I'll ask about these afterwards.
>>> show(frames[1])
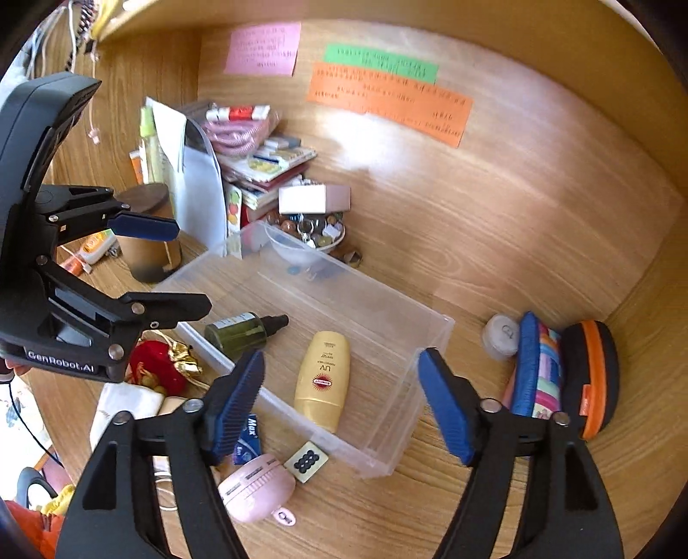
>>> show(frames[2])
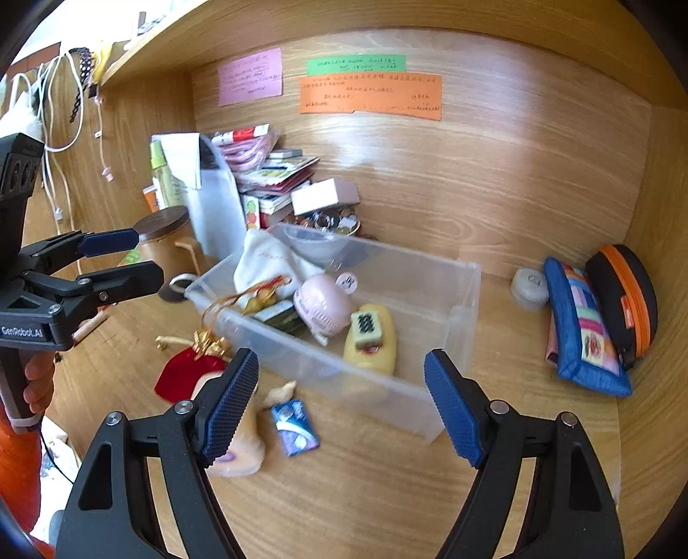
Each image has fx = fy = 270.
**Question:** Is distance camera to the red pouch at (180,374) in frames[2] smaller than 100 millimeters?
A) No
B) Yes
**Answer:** A

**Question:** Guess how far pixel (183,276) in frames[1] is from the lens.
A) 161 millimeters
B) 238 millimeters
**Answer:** B

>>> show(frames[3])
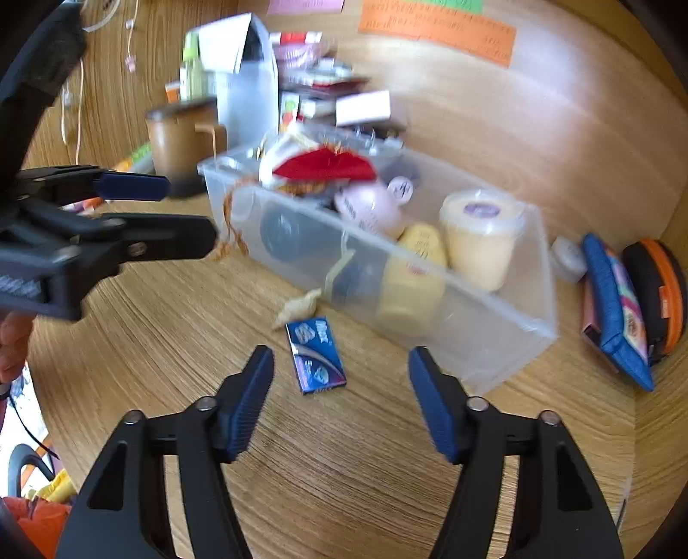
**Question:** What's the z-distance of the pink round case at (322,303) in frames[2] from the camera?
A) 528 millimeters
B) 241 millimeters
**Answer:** B

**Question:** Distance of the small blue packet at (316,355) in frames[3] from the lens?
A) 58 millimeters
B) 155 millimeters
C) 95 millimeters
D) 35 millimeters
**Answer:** B

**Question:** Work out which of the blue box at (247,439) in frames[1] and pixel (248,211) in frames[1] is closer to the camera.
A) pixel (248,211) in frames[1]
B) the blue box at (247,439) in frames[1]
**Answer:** B

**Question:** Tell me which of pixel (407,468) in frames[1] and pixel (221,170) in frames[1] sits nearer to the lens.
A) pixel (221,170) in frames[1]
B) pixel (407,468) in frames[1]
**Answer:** B

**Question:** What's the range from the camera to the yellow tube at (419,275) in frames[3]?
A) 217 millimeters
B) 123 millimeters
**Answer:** B

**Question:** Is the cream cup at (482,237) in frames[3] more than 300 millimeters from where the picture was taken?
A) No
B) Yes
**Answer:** A

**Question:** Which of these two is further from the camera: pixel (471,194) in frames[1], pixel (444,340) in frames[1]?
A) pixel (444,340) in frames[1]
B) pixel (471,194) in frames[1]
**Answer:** B

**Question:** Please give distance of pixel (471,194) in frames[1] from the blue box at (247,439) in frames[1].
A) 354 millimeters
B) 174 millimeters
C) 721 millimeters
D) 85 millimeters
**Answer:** A

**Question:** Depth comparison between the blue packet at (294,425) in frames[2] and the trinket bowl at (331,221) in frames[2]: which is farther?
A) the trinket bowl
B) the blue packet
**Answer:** A

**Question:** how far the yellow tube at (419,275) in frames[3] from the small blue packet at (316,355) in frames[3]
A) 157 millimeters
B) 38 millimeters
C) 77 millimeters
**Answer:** C

